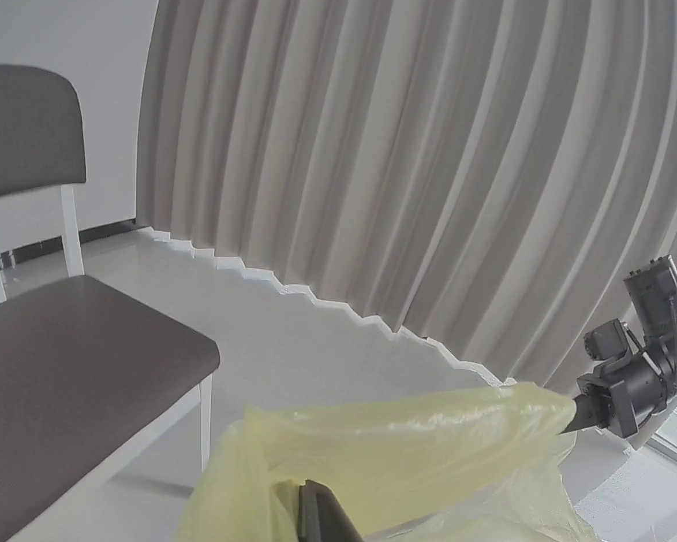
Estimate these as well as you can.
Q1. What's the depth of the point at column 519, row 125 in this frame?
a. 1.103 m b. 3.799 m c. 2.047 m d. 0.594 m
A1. a

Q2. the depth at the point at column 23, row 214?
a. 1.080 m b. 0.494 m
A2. a

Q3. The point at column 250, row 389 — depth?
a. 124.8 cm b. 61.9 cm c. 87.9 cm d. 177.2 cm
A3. c

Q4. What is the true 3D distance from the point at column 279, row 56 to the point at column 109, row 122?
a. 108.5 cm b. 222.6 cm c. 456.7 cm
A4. a

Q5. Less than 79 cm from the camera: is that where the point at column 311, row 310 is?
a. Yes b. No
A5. b

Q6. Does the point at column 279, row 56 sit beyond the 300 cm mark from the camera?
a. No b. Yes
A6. a

